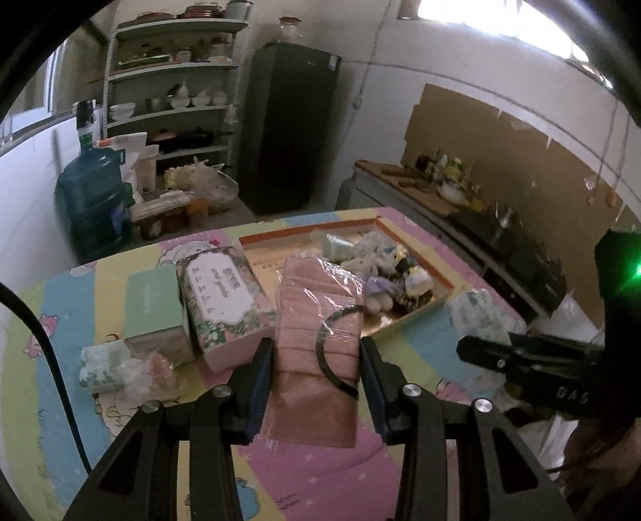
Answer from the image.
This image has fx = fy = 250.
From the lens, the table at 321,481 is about 17.3 cm away.
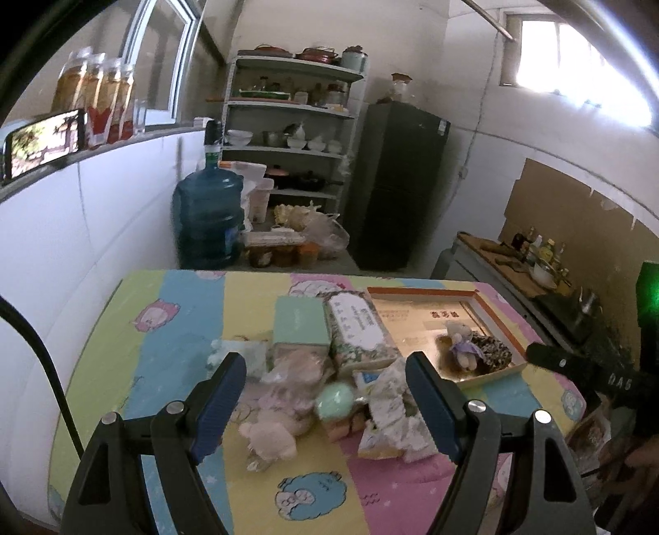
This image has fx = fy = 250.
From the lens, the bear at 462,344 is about 36.4 cm away.
